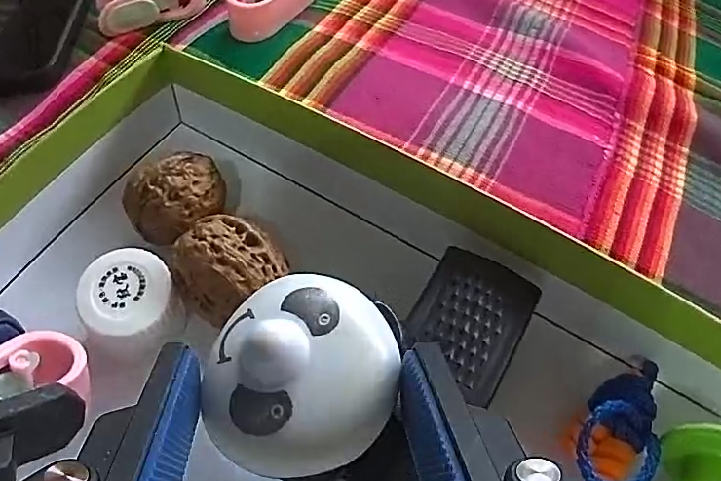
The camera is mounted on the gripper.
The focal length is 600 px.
the panda ball at column 300, row 376 width (cm) = 4
